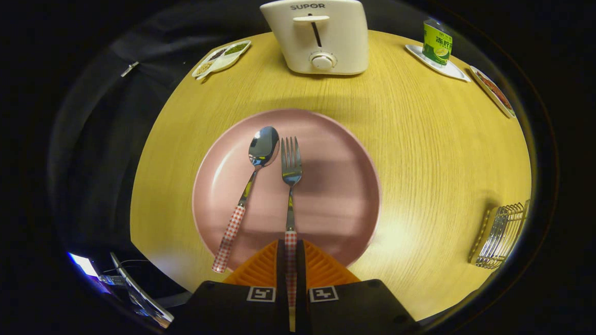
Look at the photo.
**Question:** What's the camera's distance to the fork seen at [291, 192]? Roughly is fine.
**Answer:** 7 inches

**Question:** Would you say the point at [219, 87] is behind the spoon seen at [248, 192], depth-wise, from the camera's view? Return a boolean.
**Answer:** True

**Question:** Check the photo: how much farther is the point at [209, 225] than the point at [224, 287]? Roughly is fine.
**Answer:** 4 inches

